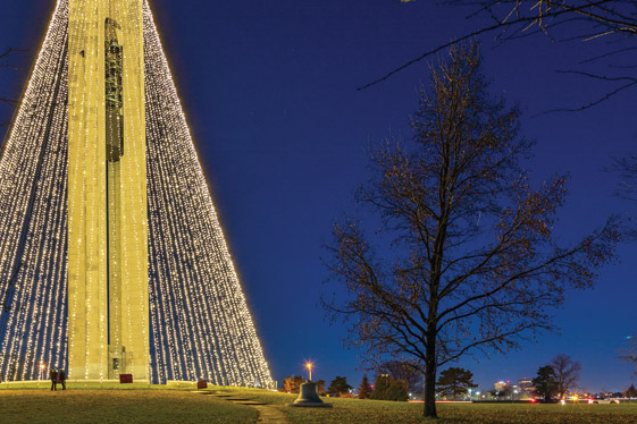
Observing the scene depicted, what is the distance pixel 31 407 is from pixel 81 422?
378 centimetres

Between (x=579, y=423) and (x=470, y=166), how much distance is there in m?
6.04

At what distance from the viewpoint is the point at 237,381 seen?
28452mm

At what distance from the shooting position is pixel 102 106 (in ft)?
97.0

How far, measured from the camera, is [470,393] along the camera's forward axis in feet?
246

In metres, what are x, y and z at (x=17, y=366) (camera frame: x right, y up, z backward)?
(-15.75, -8.16, -30.00)

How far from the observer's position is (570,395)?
186 ft

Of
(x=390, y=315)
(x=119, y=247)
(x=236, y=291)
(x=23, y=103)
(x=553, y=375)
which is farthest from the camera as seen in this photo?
(x=553, y=375)

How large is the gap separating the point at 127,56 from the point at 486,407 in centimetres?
2374

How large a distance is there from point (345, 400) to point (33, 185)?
16.9 metres

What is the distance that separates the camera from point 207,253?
87.3 ft

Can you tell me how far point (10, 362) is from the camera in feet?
93.6

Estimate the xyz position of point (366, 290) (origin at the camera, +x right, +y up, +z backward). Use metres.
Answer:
(1.04, -1.81, -14.39)

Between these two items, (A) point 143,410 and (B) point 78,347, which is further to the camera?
(B) point 78,347

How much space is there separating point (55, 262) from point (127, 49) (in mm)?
12097

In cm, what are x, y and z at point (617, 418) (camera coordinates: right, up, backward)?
(713, -500, -1620)

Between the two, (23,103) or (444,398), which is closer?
(23,103)

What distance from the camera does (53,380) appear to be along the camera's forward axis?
2299 cm

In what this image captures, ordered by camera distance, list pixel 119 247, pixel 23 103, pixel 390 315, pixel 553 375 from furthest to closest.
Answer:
pixel 553 375 → pixel 119 247 → pixel 390 315 → pixel 23 103

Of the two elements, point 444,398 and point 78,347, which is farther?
point 444,398

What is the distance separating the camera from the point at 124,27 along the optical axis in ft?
105

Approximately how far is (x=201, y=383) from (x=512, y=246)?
716 inches

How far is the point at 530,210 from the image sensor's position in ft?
46.7
